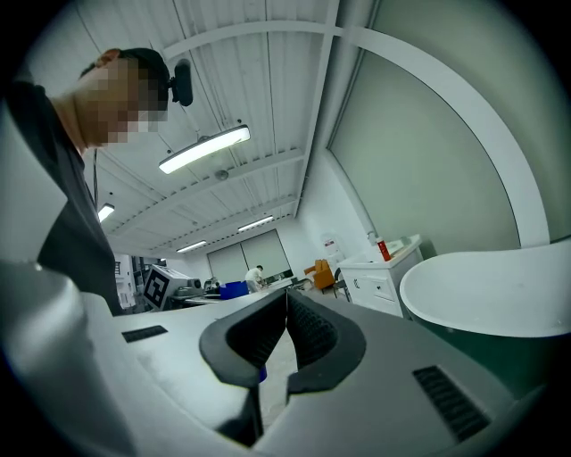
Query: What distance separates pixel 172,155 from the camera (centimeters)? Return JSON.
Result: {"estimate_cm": 120.1}
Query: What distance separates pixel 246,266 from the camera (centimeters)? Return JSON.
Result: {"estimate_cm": 442.1}
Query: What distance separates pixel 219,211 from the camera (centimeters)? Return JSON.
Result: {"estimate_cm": 353.5}
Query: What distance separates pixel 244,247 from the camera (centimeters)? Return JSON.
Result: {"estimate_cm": 464.4}
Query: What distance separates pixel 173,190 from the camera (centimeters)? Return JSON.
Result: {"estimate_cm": 204.9}
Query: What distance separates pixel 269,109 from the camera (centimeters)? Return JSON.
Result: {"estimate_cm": 146.3}
